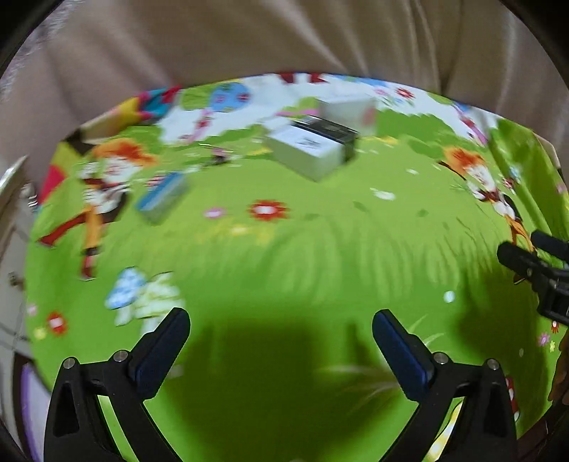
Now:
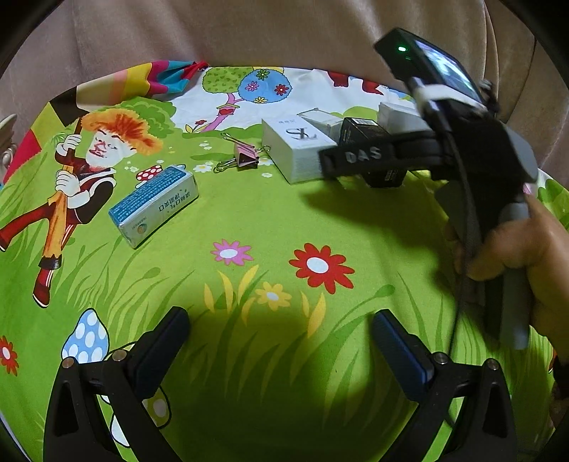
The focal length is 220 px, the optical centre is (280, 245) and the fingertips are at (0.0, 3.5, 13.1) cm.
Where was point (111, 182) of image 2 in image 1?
[128, 191]
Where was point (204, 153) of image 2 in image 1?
[192, 159]
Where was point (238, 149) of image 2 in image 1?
[216, 152]
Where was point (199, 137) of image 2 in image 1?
[186, 149]
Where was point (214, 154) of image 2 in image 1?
[199, 158]
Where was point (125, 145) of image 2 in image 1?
[132, 164]
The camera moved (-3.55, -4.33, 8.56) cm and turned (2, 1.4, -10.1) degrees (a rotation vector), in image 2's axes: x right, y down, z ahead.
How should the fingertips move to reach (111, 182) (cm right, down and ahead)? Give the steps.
Match in image 1: (128, 191)
Lens distortion: too large to triangulate
Depth by eye ≈ 18.1 cm
Right of the camera ≈ -18.7 cm
Down from the camera ≈ -6.9 cm
Offset = (right, down, depth) − fingertips = (-18.7, -6.9, 18.1) − (0.0, 3.5, 13.1) = (-18.7, -10.4, 5.0) cm
Is that point where the fingertips would close? no
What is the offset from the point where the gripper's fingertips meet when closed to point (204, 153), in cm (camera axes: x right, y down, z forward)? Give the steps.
Match in image 1: (192, 159)
Lens distortion: too large to triangulate
Depth by eye ≈ 22.1 cm
Right of the camera ≈ -8.6 cm
Down from the camera ≈ -10.3 cm
Offset = (right, down, depth) − fingertips = (-8.6, -10.3, 22.1) − (0.0, 3.5, 13.1) = (-8.6, -13.8, 9.0) cm
Is that point where the fingertips would close? no
